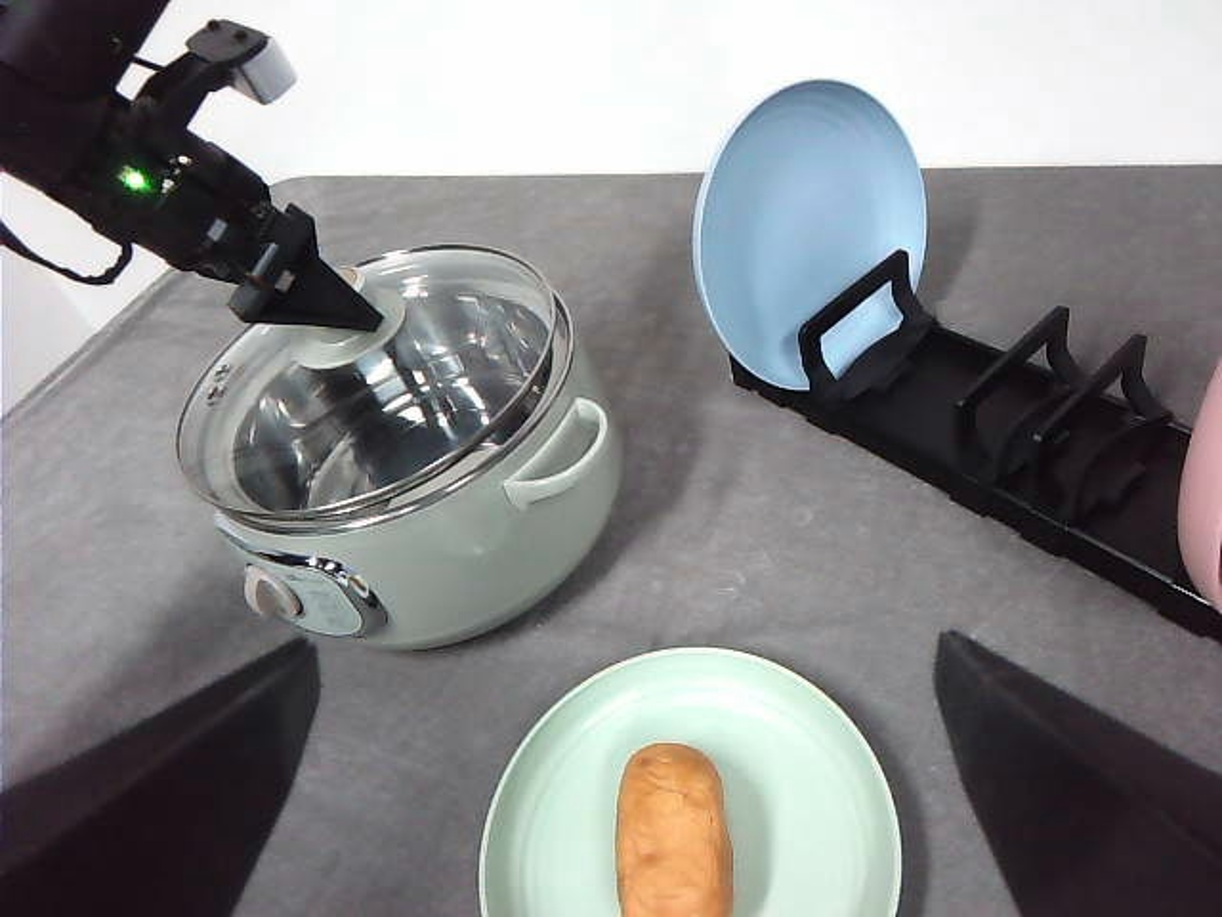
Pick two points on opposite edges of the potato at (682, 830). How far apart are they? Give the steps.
Actual span ≈ 4.9 cm
Edge pixels: (617, 830), (726, 830)
Apparent span = 726 - 617 = 109 px
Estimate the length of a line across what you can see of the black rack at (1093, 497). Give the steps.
Actual span ≈ 12.3 cm
Edge pixels: (971, 509), (1066, 334)
Apparent span = √((1066 - 971)² + (509 - 334)²) = 199 px
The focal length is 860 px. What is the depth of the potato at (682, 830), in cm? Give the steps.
Depth = focal length · actual span / apparent span = 860 · 4.9 / 109 = 38.7 cm
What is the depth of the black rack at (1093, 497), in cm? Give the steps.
Depth = focal length · actual span / apparent span = 860 · 12.3 / 199 = 53.2 cm
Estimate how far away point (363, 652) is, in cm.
56.2
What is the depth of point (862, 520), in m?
0.544
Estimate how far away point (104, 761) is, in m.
0.079
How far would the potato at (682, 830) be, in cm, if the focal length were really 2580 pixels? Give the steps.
Depth = focal length · actual span / apparent span = 2580 · 4.9 / 109 = 116.0 cm
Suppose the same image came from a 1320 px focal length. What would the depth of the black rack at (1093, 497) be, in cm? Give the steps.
Depth = focal length · actual span / apparent span = 1320 · 12.3 / 199 = 81.6 cm
